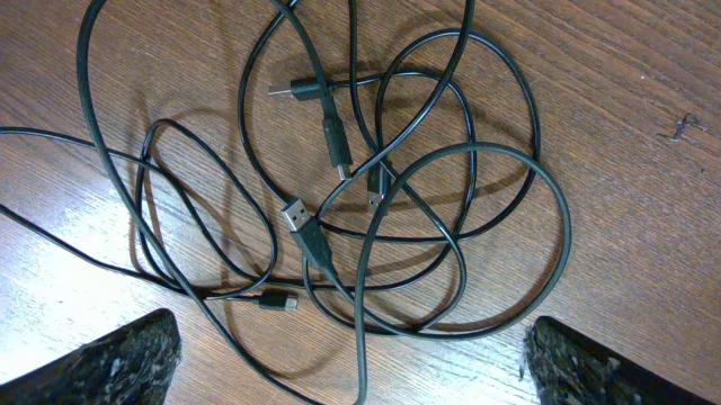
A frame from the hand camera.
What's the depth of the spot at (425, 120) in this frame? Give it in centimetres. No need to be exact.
about 19 centimetres
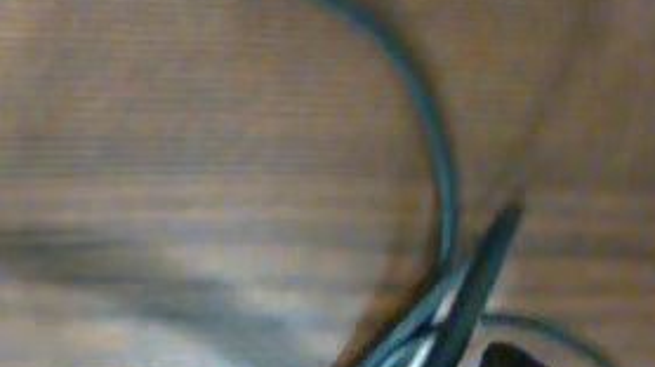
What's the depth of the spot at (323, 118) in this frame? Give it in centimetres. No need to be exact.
about 16 centimetres
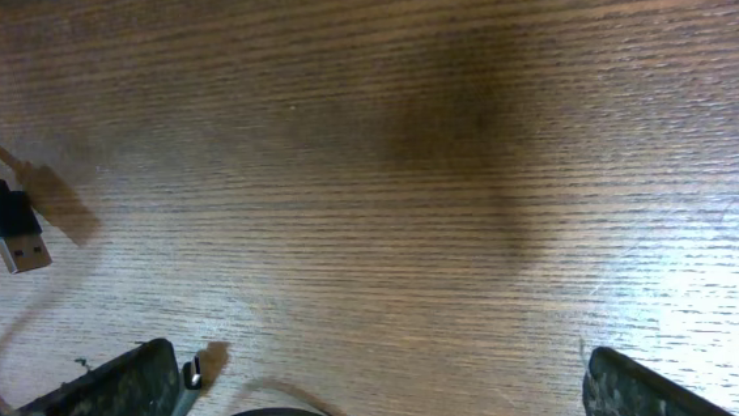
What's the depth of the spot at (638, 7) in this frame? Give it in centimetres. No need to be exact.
about 9 centimetres
